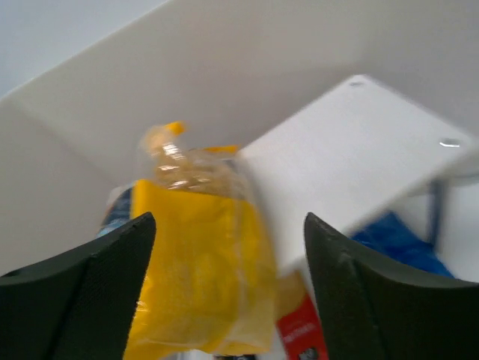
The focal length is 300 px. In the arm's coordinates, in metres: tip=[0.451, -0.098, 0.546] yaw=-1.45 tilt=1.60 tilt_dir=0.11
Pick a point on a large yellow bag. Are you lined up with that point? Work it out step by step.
Large yellow bag: at (194, 255)
Going straight down, the gripper lands at: (312, 319)
Gap right in the image ≈ -0.073 m
Gap up in the image ≈ 0.033 m
Image right, in the arm's axes = (cos(yaw), sin(yaw)) = (cos(-1.45), sin(-1.45)) = (0.121, -0.993)
Image up, in the arm's axes = (-sin(yaw), cos(yaw)) = (0.993, 0.121)
Move = gap right × image right + gap up × image up = -0.073 × (0.121, -0.993) + 0.033 × (0.993, 0.121) = (0.024, 0.076) m
Target = tip + move = (0.451, -0.098) + (0.024, 0.076) = (0.475, -0.022) m
Length of the move = √(0.024² + 0.076²) = 0.080 m
Lined up (within 0.02 m)? 0.080 ≥ 0.02, so no
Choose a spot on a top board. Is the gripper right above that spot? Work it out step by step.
Top board: at (359, 150)
Going straight down, the gripper lands at: (312, 319)
Gap right in the image ≈ 0.090 m
Gap up in the image ≈ 0.186 m
Image right, in the arm's axes = (cos(yaw), sin(yaw)) = (cos(-1.45), sin(-1.45)) = (0.121, -0.993)
Image up, in the arm's axes = (-sin(yaw), cos(yaw)) = (0.993, 0.121)
Move = gap right × image right + gap up × image up = 0.090 × (0.121, -0.993) + 0.186 × (0.993, 0.121) = (0.196, -0.067) m
Target = tip + move = (0.451, -0.098) + (0.196, -0.067) = (0.647, -0.165) m
Length of the move = √(0.196² + (-0.067)²) = 0.207 m
Lined up (within 0.02 m)? 0.207 ≥ 0.02, so no
